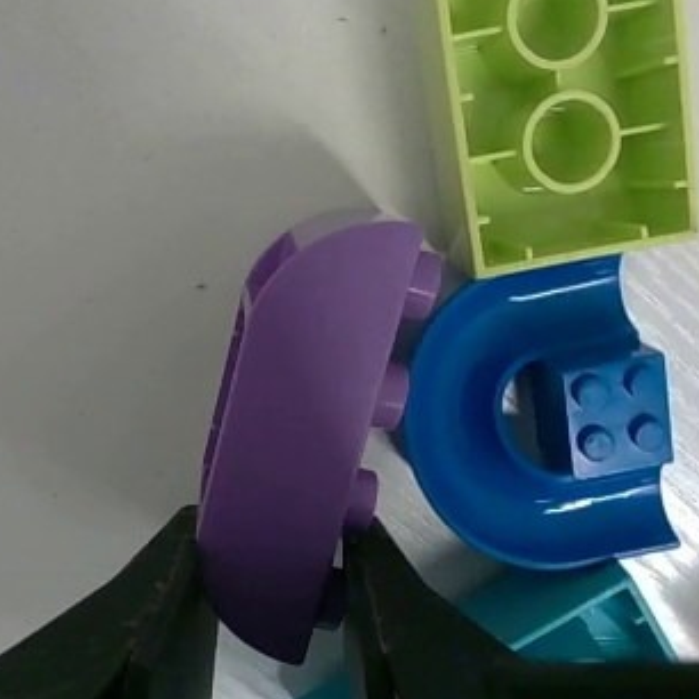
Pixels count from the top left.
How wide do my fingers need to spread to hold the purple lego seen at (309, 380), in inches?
Roughly 0.8in
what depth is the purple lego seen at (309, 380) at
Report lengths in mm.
Roughly 119mm
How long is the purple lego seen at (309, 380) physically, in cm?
Roughly 6.1cm
